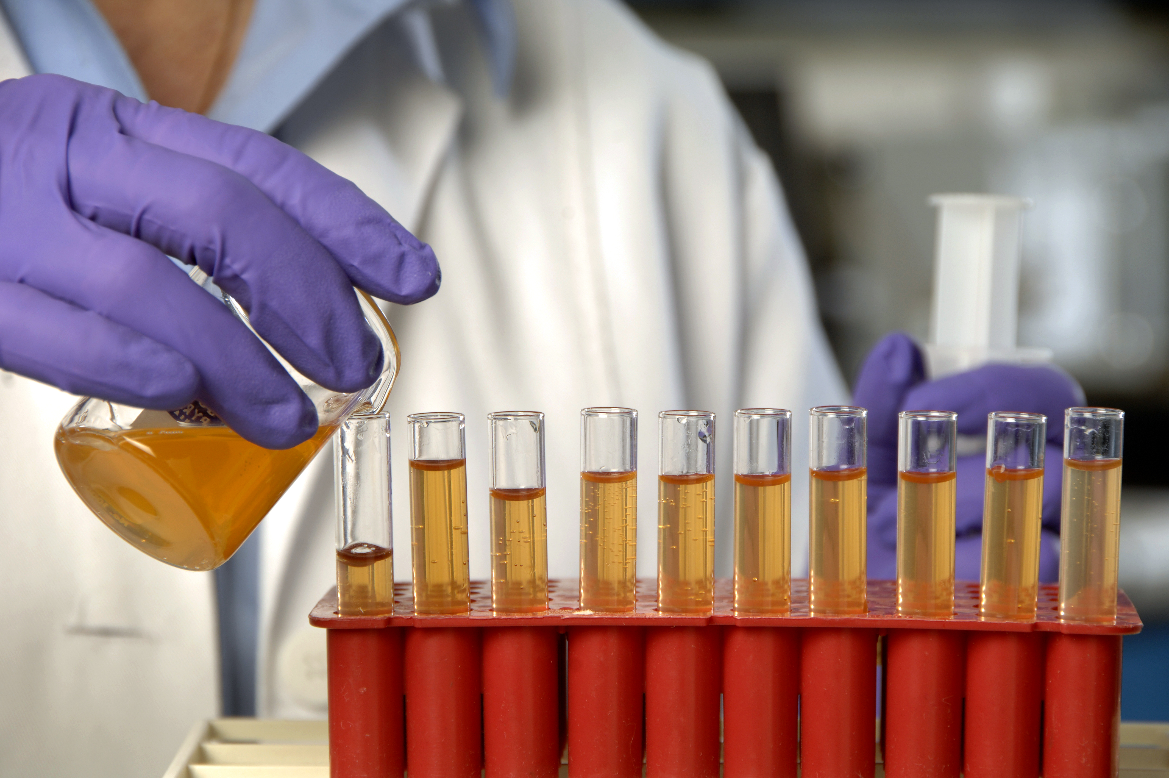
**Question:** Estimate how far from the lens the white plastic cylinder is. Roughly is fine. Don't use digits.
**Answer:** four hundred eighty-one millimetres

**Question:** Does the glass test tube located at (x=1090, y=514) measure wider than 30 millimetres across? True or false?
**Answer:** false

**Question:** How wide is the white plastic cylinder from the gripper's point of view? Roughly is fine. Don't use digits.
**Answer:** twenty-nine millimetres

